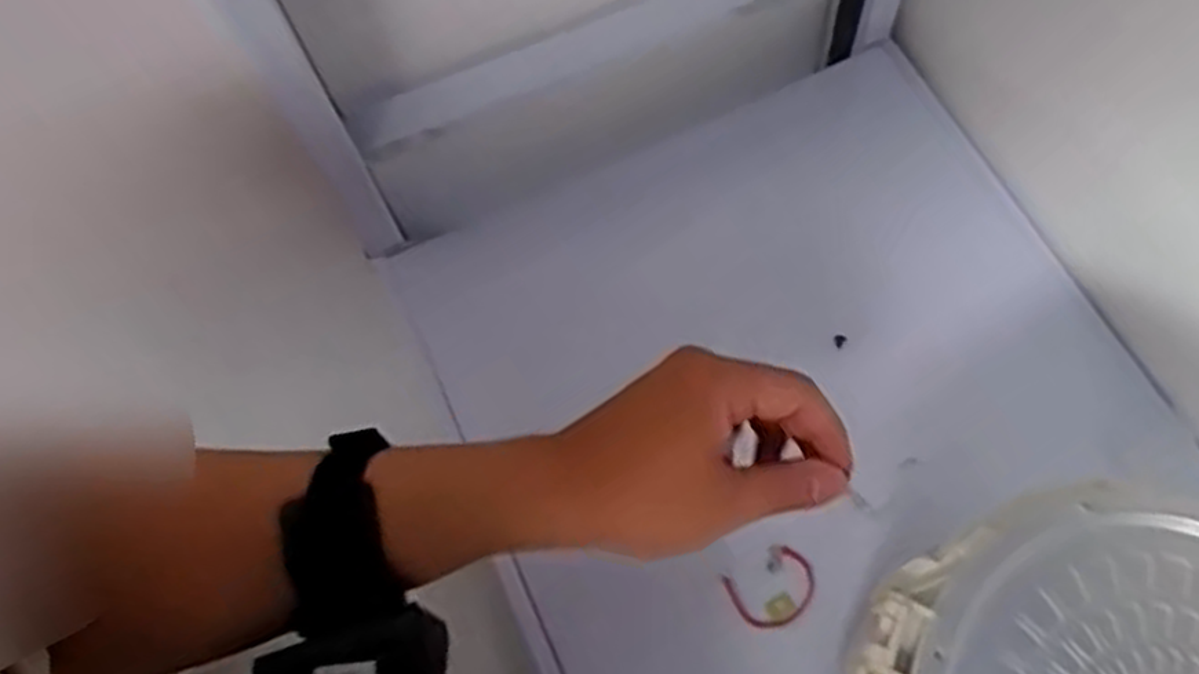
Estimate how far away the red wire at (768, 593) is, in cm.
56.7
